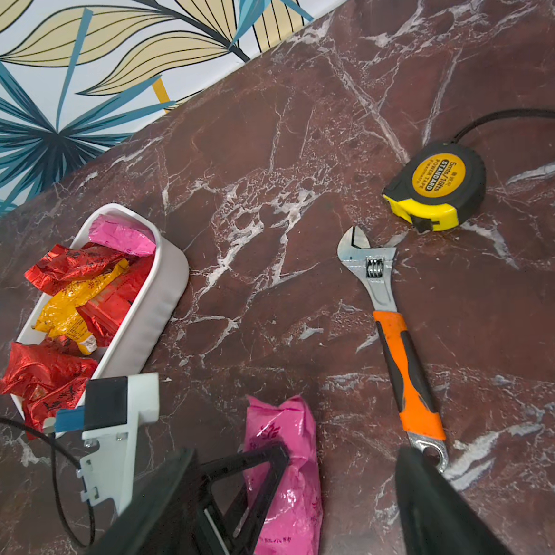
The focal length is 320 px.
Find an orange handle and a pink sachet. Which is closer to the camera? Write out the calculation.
Orange handle: at (421, 418), depth ≈ 24.2 cm
Pink sachet: at (117, 234), depth ≈ 32.6 cm
Compare the depths: 24.2 < 32.6
Answer: orange handle
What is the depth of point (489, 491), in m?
0.225
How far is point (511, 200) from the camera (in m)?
0.275
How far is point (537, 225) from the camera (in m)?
0.261
